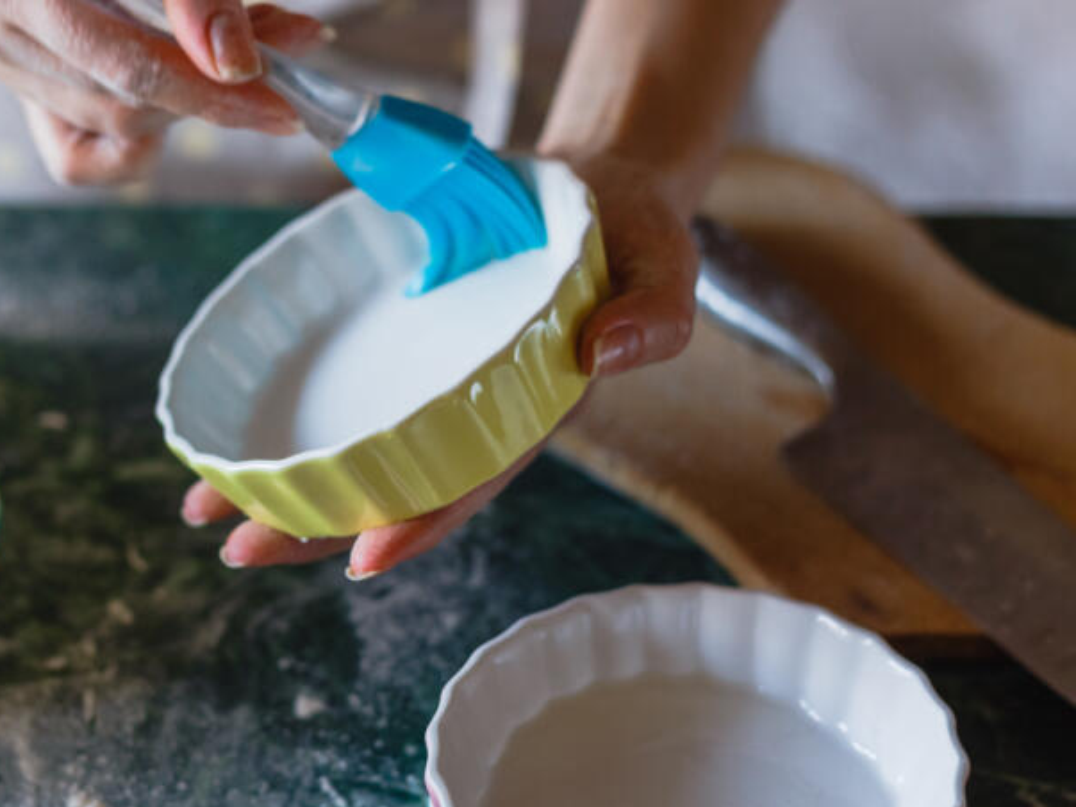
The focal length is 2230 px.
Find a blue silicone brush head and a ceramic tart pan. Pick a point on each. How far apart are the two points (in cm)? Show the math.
Blue silicone brush head: at (443, 188), depth ≈ 57.5 cm
Ceramic tart pan: at (397, 368), depth ≈ 58.1 cm
Difference across the image ≈ 4.8 cm
Depth difference = 58.1 - 57.5 = 0.6 cm
Straight-line distance = √(difference across the image² + depth difference²) = √(4.8² + 0.6²) = 4.8 cm
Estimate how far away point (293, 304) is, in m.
0.625
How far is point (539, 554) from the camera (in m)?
0.664
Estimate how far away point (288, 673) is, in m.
0.625
